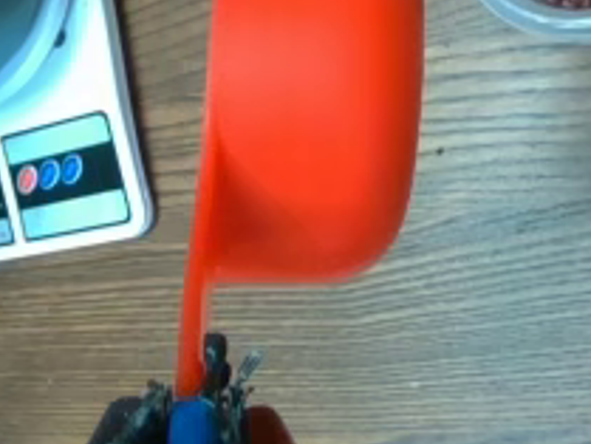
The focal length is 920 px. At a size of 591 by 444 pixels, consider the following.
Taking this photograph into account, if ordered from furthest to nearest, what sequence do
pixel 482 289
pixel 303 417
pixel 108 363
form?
pixel 108 363
pixel 303 417
pixel 482 289

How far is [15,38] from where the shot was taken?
1.326ft

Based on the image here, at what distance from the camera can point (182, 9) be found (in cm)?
43.5

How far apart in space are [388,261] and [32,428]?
220 millimetres

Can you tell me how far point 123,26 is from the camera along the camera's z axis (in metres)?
0.449

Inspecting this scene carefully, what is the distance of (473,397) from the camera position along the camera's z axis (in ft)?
1.296

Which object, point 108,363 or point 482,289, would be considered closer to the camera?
point 482,289

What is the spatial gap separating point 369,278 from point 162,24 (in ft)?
0.517

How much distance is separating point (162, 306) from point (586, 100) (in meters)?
0.218

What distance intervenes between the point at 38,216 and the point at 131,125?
0.234ft

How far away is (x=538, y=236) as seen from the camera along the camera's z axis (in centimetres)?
37.9

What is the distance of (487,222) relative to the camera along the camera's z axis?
386 mm

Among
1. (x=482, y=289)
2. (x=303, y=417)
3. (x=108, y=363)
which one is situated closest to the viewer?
(x=482, y=289)

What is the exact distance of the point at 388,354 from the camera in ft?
1.339

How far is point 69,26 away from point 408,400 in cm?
23.3

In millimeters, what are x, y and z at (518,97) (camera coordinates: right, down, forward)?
(90, -51, 377)

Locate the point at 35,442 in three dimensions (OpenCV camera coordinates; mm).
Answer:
(-138, 116, 492)

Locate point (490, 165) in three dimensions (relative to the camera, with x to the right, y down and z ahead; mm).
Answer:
(79, -24, 383)

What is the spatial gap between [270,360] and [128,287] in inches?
3.26

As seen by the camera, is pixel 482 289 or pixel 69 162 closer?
pixel 482 289

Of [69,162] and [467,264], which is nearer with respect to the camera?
[467,264]

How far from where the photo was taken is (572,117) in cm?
36.9

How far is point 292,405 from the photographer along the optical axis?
16.90 inches
